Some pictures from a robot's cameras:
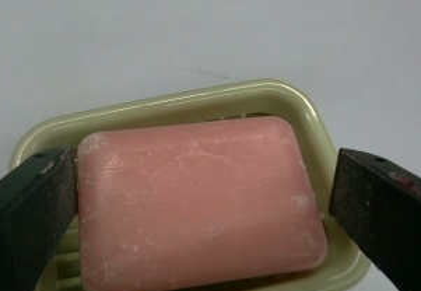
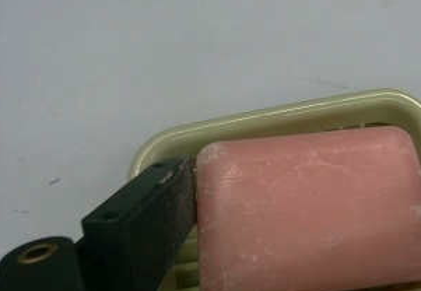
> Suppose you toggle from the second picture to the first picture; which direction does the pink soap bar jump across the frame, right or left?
left
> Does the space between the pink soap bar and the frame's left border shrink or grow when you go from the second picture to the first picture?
shrink
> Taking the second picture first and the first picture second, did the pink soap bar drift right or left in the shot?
left
